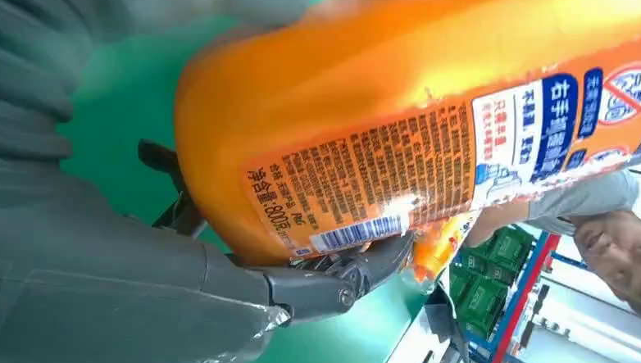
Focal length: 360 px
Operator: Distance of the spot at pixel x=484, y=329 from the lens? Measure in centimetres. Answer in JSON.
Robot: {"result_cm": 232.8}
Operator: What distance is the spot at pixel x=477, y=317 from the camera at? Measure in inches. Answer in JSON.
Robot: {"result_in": 93.5}
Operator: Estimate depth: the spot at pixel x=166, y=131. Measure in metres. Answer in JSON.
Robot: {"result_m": 0.237}
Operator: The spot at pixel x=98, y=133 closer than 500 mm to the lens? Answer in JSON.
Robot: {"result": true}
